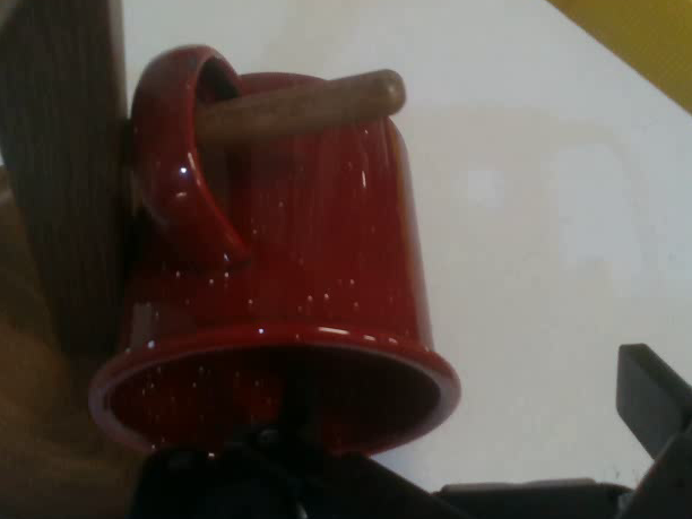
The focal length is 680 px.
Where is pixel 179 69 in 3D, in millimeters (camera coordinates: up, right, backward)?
(44, -39, -159)

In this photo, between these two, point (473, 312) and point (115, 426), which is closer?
point (115, 426)

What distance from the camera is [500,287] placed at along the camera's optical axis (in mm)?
338

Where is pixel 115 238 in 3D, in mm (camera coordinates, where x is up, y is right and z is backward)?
(6, -60, -180)

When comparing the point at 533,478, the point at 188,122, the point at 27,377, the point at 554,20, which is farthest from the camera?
the point at 554,20

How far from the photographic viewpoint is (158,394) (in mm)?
224

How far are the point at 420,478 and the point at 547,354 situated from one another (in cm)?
9.0

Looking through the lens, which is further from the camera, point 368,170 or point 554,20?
point 554,20

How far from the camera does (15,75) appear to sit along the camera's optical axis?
12.3 cm

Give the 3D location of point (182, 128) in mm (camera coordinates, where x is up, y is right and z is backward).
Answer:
(28, -35, -148)

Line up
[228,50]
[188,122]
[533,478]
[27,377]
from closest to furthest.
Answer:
[188,122], [27,377], [533,478], [228,50]

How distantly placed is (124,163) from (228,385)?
109mm

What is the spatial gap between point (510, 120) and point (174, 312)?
277 millimetres

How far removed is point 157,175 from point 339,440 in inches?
4.48

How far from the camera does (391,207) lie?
0.20m

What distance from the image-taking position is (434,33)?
0.41m

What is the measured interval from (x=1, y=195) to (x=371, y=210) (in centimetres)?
17.4

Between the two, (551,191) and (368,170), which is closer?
(368,170)

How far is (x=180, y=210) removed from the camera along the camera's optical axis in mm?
151

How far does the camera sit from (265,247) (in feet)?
0.56

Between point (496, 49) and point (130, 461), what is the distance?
1.008 feet

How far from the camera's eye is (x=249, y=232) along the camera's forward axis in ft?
0.56

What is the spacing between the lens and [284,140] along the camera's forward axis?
0.19 meters
